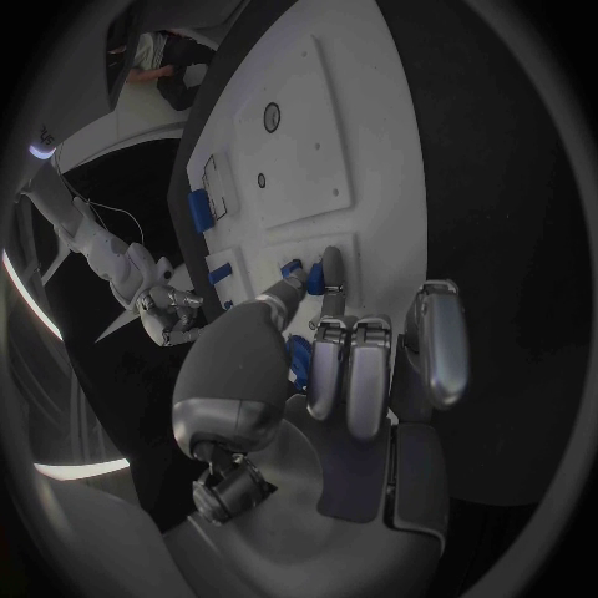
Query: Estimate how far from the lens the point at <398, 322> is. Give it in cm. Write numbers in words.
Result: twelve centimetres
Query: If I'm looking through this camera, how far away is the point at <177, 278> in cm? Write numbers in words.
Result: one hundred thirty centimetres
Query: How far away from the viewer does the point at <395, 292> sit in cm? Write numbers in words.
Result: twelve centimetres
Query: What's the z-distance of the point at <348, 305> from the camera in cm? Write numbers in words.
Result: fourteen centimetres
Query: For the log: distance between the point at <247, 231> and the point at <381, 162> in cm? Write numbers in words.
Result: eighteen centimetres
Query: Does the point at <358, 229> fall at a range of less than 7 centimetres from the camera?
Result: no
